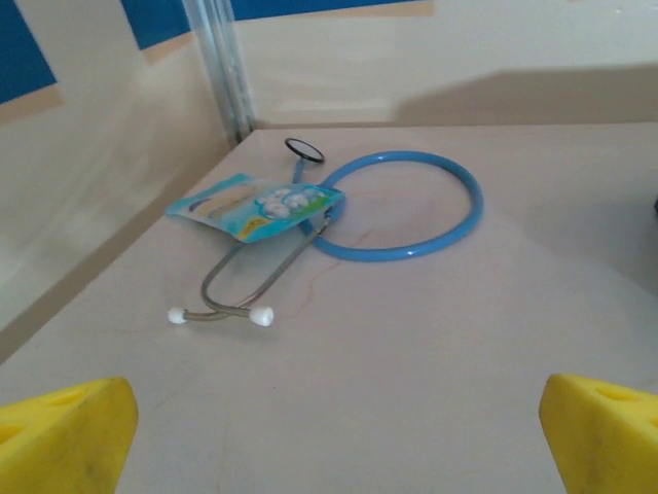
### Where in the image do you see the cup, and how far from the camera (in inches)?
I don't see any cup in this image.

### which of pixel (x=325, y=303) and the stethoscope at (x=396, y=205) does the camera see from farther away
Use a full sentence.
When pixel (x=325, y=303) and the stethoscope at (x=396, y=205) are compared by camera distance, the farther is the stethoscope at (x=396, y=205).

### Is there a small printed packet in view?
yes

